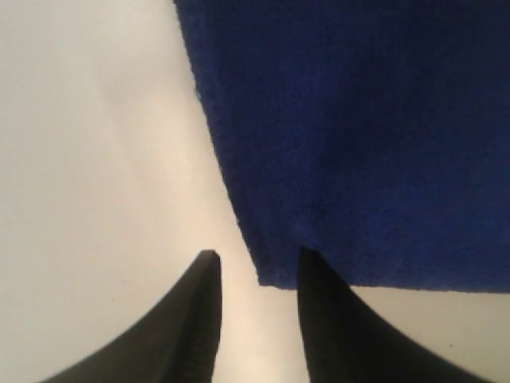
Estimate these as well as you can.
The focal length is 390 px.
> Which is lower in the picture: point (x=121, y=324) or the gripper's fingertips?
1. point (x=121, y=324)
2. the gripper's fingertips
1. point (x=121, y=324)
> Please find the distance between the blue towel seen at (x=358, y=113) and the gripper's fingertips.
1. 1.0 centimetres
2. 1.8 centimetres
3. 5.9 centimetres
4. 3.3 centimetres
3. 5.9 centimetres
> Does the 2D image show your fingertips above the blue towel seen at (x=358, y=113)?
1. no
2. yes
1. no
